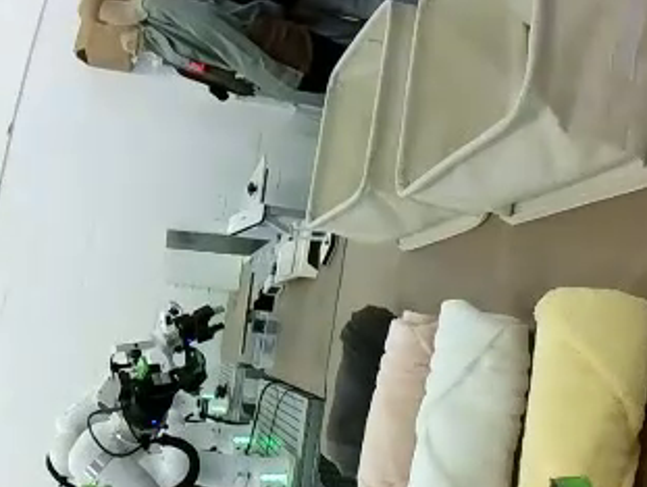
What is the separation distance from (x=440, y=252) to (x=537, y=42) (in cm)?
47.5

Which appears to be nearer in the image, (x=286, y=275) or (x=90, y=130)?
(x=286, y=275)

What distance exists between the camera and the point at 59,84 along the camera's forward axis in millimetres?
5009

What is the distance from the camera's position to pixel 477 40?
0.71 metres

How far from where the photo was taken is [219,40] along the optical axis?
2.85 m

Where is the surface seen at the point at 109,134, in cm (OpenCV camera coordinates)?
(-149.4, -77.4, 511.4)

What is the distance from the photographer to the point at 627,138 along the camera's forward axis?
453 millimetres

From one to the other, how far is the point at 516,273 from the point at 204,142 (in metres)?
4.84

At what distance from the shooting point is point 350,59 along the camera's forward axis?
3.161 ft

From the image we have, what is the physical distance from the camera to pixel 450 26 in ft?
2.33

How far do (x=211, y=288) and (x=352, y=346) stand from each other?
3.97 metres

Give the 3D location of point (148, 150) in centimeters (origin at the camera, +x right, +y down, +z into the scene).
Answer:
(-122.7, -65.9, 520.5)

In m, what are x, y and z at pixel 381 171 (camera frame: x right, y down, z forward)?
(0.056, -0.070, 0.726)

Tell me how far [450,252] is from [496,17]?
27.3 centimetres

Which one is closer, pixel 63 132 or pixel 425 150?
pixel 425 150

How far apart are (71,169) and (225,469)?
331.9cm

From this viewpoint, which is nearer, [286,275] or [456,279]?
[456,279]

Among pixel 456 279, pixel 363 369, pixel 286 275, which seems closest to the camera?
pixel 456 279

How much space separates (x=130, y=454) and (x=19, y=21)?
178.49 inches

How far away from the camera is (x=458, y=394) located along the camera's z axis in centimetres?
59.5

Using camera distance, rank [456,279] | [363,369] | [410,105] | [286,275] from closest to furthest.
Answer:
[410,105], [456,279], [363,369], [286,275]

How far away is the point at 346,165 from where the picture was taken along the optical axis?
3.183 ft

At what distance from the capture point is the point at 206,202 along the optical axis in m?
5.29
